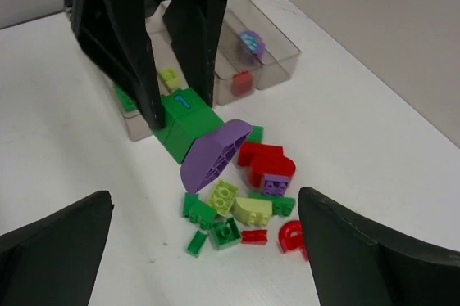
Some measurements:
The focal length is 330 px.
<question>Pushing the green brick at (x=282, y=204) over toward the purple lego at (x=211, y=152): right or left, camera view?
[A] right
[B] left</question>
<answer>B</answer>
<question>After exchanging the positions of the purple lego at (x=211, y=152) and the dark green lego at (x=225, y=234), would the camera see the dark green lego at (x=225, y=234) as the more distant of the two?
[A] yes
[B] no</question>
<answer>B</answer>
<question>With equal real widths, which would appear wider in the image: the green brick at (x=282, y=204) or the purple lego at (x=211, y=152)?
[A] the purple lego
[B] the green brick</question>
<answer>A</answer>
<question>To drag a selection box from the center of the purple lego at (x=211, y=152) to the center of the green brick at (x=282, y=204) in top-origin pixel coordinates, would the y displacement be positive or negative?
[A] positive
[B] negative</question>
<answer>A</answer>
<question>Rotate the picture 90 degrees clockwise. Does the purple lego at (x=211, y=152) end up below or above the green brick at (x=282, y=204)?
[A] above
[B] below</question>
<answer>A</answer>
